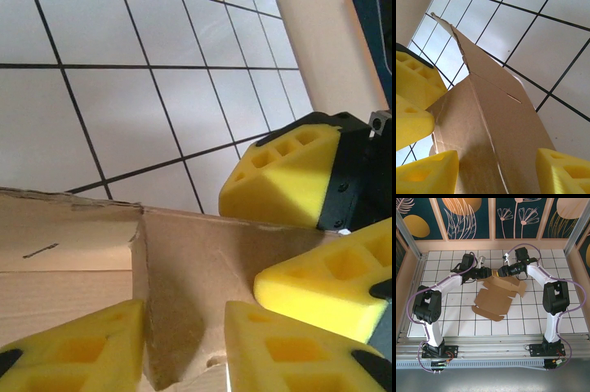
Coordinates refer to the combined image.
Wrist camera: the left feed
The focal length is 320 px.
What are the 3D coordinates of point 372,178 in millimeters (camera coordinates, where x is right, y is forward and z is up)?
(87, 164, 9)

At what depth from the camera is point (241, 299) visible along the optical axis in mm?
115

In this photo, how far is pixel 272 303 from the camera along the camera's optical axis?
0.115 m

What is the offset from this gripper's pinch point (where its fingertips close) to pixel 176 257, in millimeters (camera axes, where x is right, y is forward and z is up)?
(-3, 8, 15)

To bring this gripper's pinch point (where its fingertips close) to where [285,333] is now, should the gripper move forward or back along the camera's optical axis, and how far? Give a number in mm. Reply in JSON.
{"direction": "back", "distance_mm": 21}

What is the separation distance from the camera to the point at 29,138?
0.225m

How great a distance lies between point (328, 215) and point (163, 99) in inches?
8.68

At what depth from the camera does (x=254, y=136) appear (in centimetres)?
44.8

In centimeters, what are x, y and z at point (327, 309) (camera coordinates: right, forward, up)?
(4.1, 10.2, -3.5)

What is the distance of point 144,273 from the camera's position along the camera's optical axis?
0.094 m

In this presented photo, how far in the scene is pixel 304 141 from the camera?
0.524 ft

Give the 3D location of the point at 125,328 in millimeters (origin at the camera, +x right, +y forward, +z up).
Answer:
(-16, 72, -30)

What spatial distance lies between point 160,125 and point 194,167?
0.058 metres

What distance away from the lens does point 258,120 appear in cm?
46.6

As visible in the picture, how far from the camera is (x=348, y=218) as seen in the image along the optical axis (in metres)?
0.180

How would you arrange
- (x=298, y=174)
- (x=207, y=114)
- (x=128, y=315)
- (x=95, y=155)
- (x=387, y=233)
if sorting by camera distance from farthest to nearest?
(x=207, y=114), (x=95, y=155), (x=298, y=174), (x=387, y=233), (x=128, y=315)

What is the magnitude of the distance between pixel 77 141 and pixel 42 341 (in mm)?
210

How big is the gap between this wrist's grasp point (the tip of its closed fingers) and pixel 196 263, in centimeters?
1.8

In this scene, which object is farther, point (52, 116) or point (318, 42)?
point (318, 42)

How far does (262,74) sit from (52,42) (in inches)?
13.39

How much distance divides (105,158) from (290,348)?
22.7cm

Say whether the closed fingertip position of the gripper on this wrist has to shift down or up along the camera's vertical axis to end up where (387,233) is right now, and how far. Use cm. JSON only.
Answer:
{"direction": "up", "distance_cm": 2.3}

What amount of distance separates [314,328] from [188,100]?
12.68 inches

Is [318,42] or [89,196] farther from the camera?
[318,42]

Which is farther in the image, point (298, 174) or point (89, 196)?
point (89, 196)

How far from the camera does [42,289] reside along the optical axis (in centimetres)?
20.8

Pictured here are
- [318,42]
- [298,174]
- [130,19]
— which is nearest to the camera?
[298,174]
